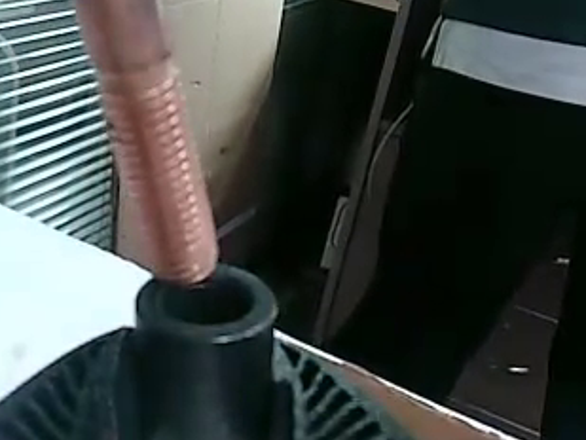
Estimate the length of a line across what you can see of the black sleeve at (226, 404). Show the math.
Actual size ≈ 2.0 cm
Edges: (139, 404), (274, 404)
Size in the image = 274 - 139 = 135 px
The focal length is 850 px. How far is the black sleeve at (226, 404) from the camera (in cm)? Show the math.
Distance from the camera = focal length * actual size / size in the image = 850 * 2.0 / 135 = 12.6 cm
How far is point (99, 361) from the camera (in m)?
0.12
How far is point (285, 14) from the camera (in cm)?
142.2
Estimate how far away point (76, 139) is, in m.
1.12
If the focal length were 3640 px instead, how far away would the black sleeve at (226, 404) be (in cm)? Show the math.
Distance from the camera = focal length * actual size / size in the image = 3640 * 2.0 / 135 = 53.9 cm
